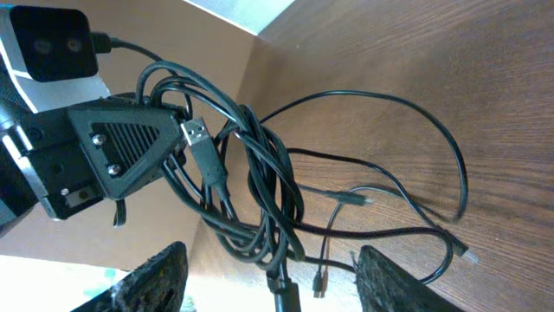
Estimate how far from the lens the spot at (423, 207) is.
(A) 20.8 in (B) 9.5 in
B
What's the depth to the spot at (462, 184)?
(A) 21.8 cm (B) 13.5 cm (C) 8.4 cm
A
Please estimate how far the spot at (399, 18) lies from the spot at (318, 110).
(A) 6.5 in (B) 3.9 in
A
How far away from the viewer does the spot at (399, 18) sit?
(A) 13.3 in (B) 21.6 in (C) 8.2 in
A
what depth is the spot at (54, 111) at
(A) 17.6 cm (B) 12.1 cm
A
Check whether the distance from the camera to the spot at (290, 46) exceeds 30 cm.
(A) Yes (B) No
A
